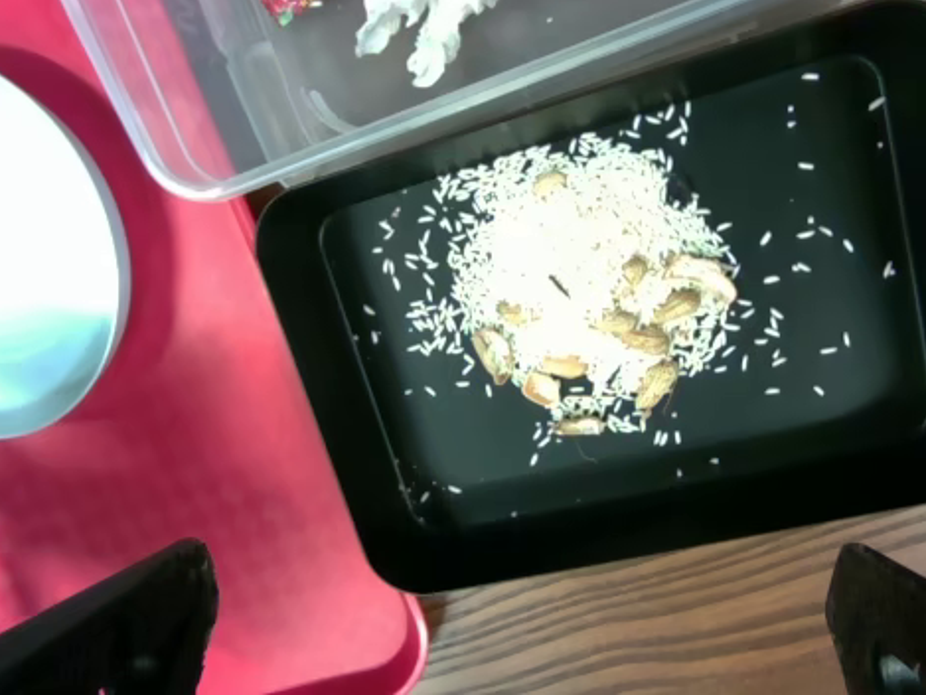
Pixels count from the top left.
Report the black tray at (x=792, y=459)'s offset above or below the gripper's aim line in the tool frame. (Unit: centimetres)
Down by 9.8 cm
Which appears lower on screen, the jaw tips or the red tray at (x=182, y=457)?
The jaw tips
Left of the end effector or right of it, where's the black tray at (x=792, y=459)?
Right
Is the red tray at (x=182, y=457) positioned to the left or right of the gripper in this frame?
Left
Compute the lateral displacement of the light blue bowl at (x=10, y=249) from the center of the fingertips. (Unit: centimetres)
Left by 25.3 cm
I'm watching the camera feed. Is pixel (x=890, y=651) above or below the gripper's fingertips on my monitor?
Below
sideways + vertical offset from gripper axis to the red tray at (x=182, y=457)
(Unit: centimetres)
Left by 17.7 cm, down by 12.3 cm
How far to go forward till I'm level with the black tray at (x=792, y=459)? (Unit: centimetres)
16.9 cm
